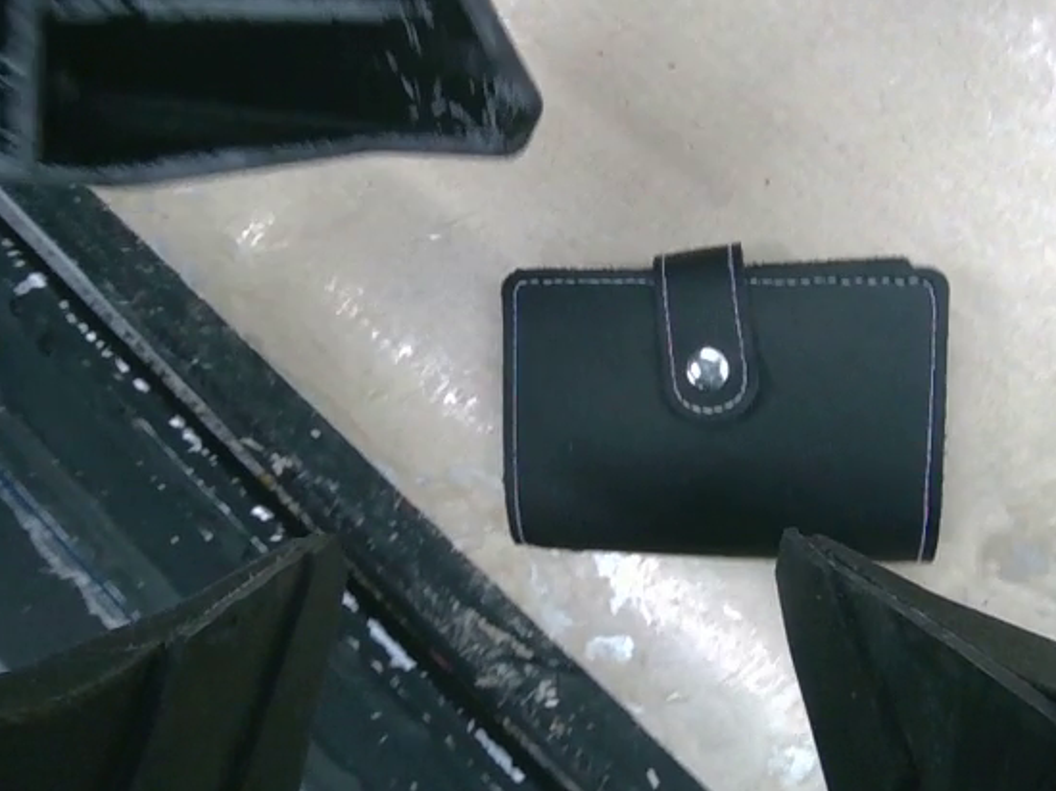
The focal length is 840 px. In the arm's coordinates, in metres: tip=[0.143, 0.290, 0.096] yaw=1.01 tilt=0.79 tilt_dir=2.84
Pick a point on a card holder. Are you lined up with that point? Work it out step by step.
Card holder: at (728, 384)
Going straight down, the gripper lands at: (625, 467)
Offset right in the picture ≈ 0.025 m
Offset up in the picture ≈ 0.022 m
Picture right, in the arm's axes = (cos(yaw), sin(yaw)) = (cos(1.01), sin(1.01)) = (0.532, 0.847)
Picture up, in the arm's axes = (-sin(yaw), cos(yaw)) = (-0.847, 0.532)
Move = offset right × picture right + offset up × picture up = 0.025 × (0.532, 0.847) + 0.022 × (-0.847, 0.532) = (-0.005, 0.033) m
Target = tip + move = (0.143, 0.290) + (-0.005, 0.033) = (0.138, 0.323) m
Distance to move = √((-0.005)² + 0.033²) = 0.033 m
Lined up (within 0.02 m)? 0.033 ≥ 0.02, so no
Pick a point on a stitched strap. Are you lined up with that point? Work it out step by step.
Stitched strap: at (707, 336)
Going straight down, the gripper lands at: (625, 467)
Offset right in the picture ≈ 0.021 m
Offset up in the picture ≈ 0.033 m
Picture right, in the arm's axes = (cos(yaw), sin(yaw)) = (cos(1.01), sin(1.01)) = (0.532, 0.847)
Picture up, in the arm's axes = (-sin(yaw), cos(yaw)) = (-0.847, 0.532)
Move = offset right × picture right + offset up × picture up = 0.021 × (0.532, 0.847) + 0.033 × (-0.847, 0.532) = (-0.017, 0.035) m
Target = tip + move = (0.143, 0.290) + (-0.017, 0.035) = (0.126, 0.325) m
Distance to move = √((-0.017)² + 0.035²) = 0.039 m
Lined up (within 0.02 m)? 0.039 ≥ 0.02, so no
